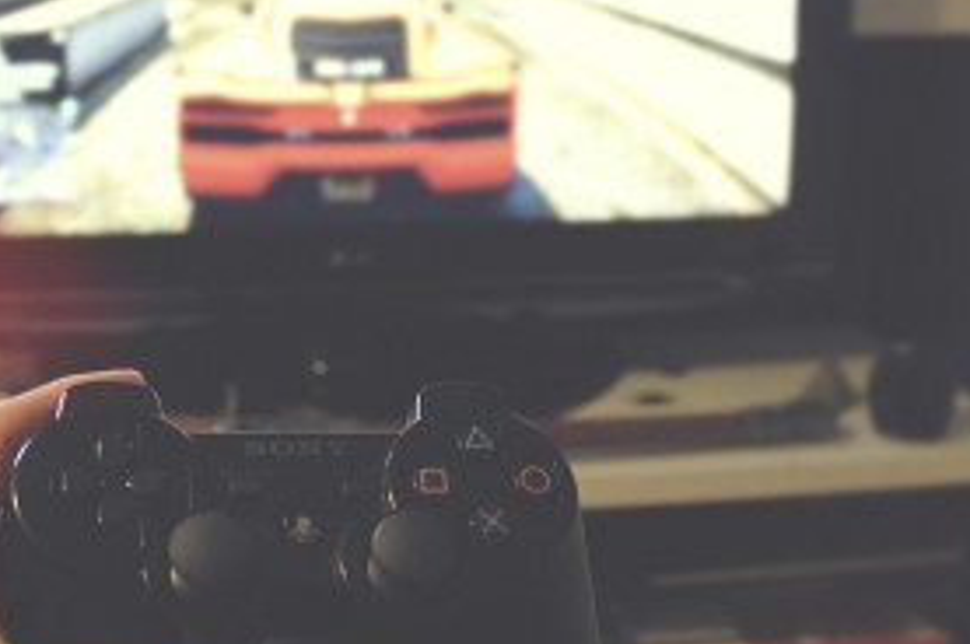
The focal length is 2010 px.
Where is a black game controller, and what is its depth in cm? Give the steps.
Pixel: (316, 558)
Opposite edges: (8, 509), (590, 600)
Apparent span = √((590 − 8)² + (600 − 509)²) = 589 px
Physical span ≈ 15.5 cm
Depth = focal length × physical span / apparent span = 2010 × 15.5 / 589 = 52.9 cm
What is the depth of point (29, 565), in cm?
52.4
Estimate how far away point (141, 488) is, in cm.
53.2
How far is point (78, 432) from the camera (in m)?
0.54
